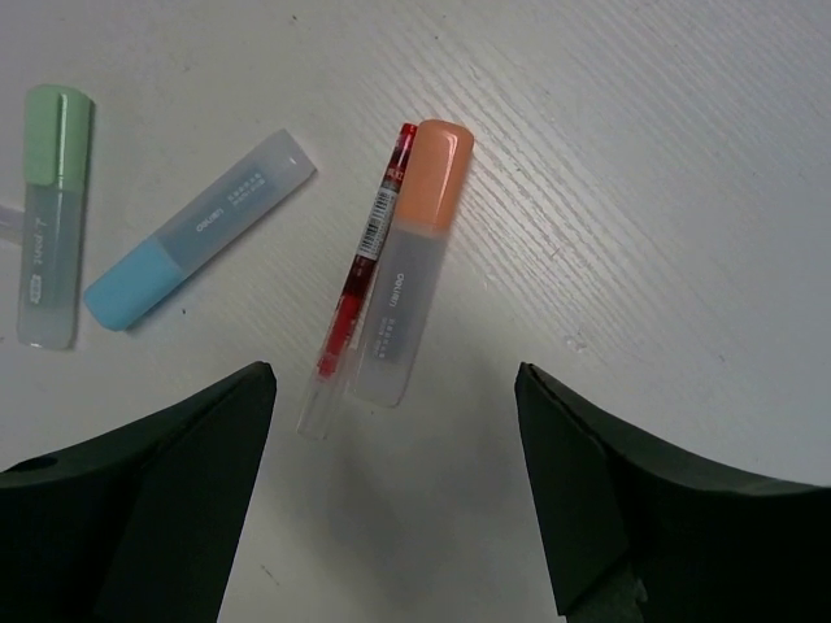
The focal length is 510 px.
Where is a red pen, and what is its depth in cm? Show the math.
Pixel: (325, 388)
Opposite edges: (308, 436), (416, 126)
Size in pixels = sqrt((416 - 308)^2 + (436 - 126)^2) = 328 px
Physical size: about 14.2 cm
Distance from the camera = focal length * physical size / size in pixels = 510 * 14.2 / 328 = 22.1 cm
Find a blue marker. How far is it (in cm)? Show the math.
Pixel: (269, 174)
Opposite edges: (96, 317), (300, 148)
Size in pixels = sqrt((300 - 96)^2 + (317 - 148)^2) = 265 px
Physical size: about 11.6 cm
Distance from the camera = focal length * physical size / size in pixels = 510 * 11.6 / 265 = 22.3 cm
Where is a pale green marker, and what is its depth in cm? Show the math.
Pixel: (59, 110)
Opposite edges: (46, 347), (60, 86)
Size in pixels = sqrt((60 - 46)^2 + (347 - 86)^2) = 261 px
Physical size: about 11.9 cm
Distance from the camera = focal length * physical size / size in pixels = 510 * 11.9 / 261 = 23.3 cm
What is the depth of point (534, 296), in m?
0.216
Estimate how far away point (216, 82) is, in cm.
22.5
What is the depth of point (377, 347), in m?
0.216
